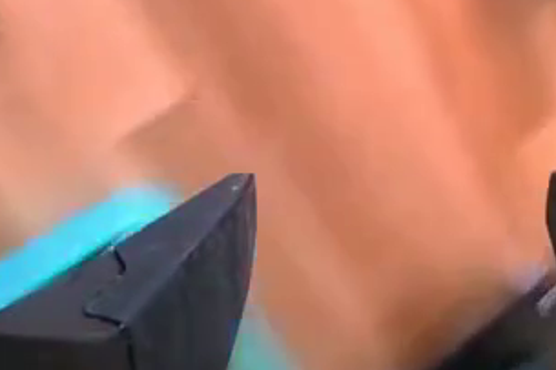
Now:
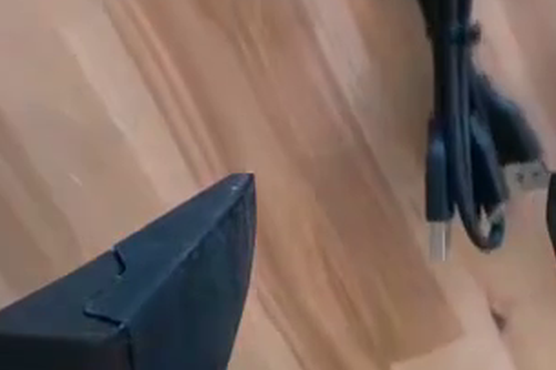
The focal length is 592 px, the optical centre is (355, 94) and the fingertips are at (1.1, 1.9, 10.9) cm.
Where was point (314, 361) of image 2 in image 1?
[467, 140]
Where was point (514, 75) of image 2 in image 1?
out of view
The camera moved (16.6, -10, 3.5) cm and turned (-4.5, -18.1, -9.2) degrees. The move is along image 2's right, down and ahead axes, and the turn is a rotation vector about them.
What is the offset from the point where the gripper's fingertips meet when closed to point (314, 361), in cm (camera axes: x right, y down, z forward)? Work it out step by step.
In image 1: (467, 140)
Lens distortion: small
Corrected for the turn = (467, 140) rotated by (4.5, 18.1, 9.2) degrees = (672, 131)
Disparity in x = 672 − 314 = 358 px
Pixels from centre = 672 − 355 = 317 px
Depth = (focal length × move right − pixels from centre × move ahead) ÷ disparity = (592 × 16.6 − 317 × 3.5) ÷ 358 = (9827.2 − 1109.5) ÷ 358 = 8717.7 ÷ 358 = 24.4 cm
Right of the camera = (x − centre x) × depth ÷ focal length = (314 − 355) × 24.4 ÷ 592 = -1.7 cm
Down from the camera = (y − centre y) × depth ÷ focal length = (361 − 94) × 24.4 ÷ 592 = 11.0 cm
From the fingertips = (right, down, depth) − fingertips = (-1.7, 11.0, 24.4) − (1.1, 1.9, 10.9) = (-2.8, 9.1, 13.5) cm
Would the fingertips close on that exact spot? no
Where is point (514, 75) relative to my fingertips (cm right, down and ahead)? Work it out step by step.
In image 1: out of view, so can't triangulate
Estimated depth ≈ 20.2 cm
Right of the camera = (x − centre x) × depth ÷ focal length = (514 − 355) × 20.2 ÷ 592 = 5.4 cm
Down from the camera = (y − centre y) × depth ÷ focal length = (75 − 94) × 20.2 ÷ 592 = -0.6 cm
From the fingertips = (right, down, depth) − fingertips = (5.4, -0.6, 20.2) − (1.1, 1.9, 10.9) = (4.3, -2.5, 9.3) cm
Would the fingertips close on that exact spot? no
